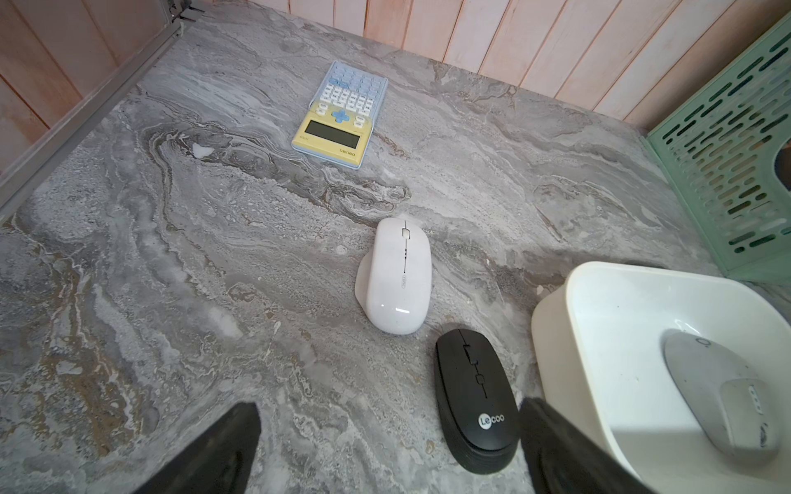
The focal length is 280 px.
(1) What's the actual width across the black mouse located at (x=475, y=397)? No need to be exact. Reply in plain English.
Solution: Somewhere near 0.06 m.
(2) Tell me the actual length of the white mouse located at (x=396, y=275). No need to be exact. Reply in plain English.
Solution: About 0.10 m.
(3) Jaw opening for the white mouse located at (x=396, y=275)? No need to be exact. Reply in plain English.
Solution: About 0.07 m, judging by the image.
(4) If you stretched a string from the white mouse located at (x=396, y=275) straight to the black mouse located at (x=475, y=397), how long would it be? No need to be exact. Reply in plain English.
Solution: Just about 0.11 m.
